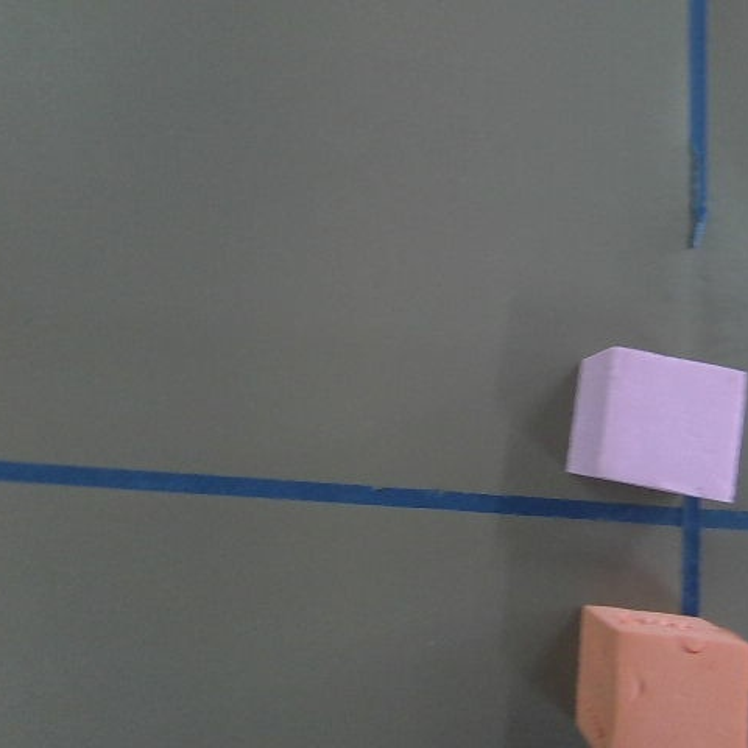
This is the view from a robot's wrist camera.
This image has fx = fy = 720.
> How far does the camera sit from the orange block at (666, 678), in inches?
The orange block at (666, 678) sits about 12.2 inches away.
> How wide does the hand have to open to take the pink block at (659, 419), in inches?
Just about 3.1 inches.
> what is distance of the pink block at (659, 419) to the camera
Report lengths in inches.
The pink block at (659, 419) sits about 12.7 inches away.
